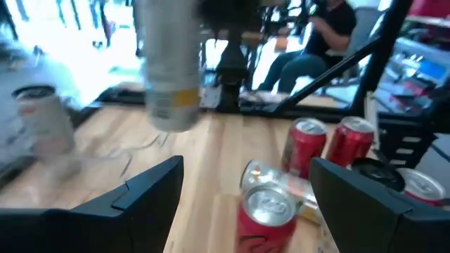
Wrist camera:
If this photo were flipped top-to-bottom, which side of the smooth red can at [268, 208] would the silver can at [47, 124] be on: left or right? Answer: Left.
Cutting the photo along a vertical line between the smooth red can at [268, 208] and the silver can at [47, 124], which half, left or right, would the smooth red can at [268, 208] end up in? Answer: Right.
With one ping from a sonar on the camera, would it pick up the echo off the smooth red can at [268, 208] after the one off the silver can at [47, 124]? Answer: No.
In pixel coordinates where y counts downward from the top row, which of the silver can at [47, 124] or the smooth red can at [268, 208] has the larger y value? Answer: The smooth red can.
